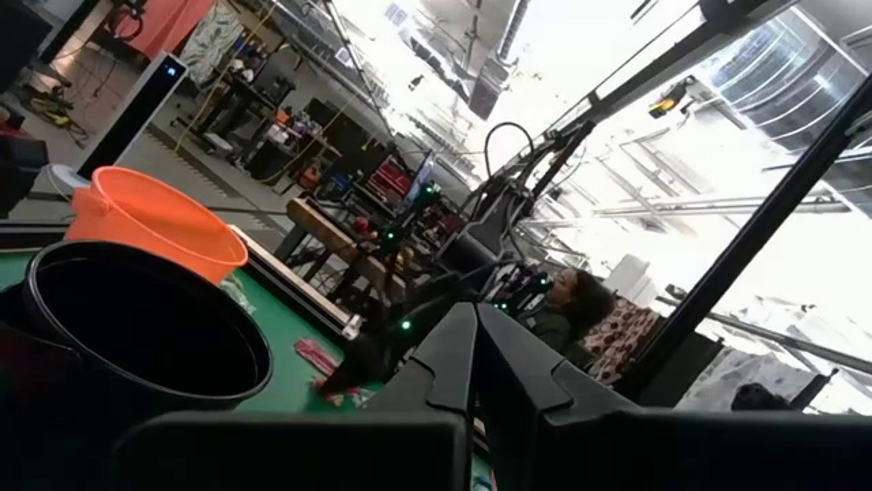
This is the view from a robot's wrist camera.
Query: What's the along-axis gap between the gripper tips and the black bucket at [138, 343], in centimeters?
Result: Approximately 18.6cm.
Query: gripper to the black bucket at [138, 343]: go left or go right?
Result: Left.
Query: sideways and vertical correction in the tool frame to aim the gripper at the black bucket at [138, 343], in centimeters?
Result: 23.6cm left; 12.2cm down.
